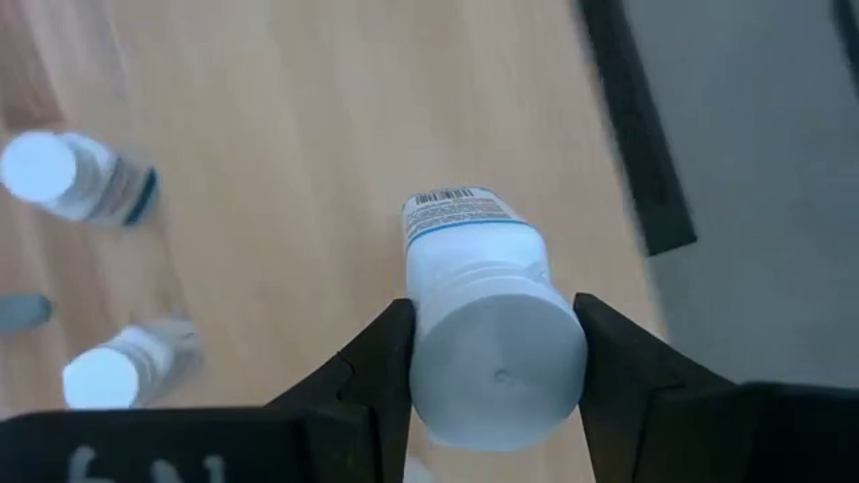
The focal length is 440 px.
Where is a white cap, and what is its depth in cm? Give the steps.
Location: (40, 160)
Edge pixels: (38, 132), (38, 201)
Span in pixels = 201 − 132 = 69 px
Actual span ≈ 3.8 cm
Depth = focal length × actual span ÷ span in pixels = 440 × 3.8 ÷ 69 = 24.2 cm
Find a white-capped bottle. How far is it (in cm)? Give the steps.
Location: (126, 370)
Edge pixels: (114, 339), (151, 400)
Span in pixels = √((151 − 114)² + (400 − 339)²) = 71 px
Actual span ≈ 4.0 cm
Depth = focal length × actual span ÷ span in pixels = 440 × 4.0 ÷ 71 = 24.8 cm
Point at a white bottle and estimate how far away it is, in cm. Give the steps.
Location: (63, 173)
Edge pixels: (60, 215), (93, 140)
Span in pixels = √((93 − 60)² + (215 − 140)²) = 82 px
Actual span ≈ 4.7 cm
Depth = focal length × actual span ÷ span in pixels = 440 × 4.7 ÷ 82 = 25.2 cm
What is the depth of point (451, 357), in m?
0.084
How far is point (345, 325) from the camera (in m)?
0.182
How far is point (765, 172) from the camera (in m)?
1.206
